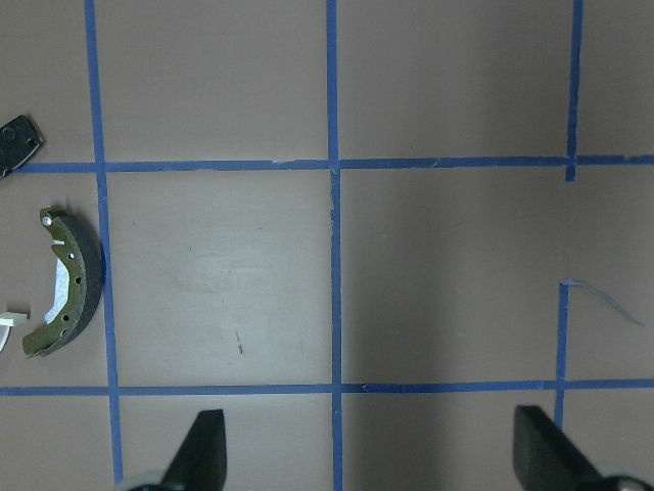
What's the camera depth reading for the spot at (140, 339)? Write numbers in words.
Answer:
fifty-one centimetres
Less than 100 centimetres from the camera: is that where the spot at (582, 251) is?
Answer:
yep
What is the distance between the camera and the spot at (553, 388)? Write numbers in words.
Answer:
fifty-one centimetres
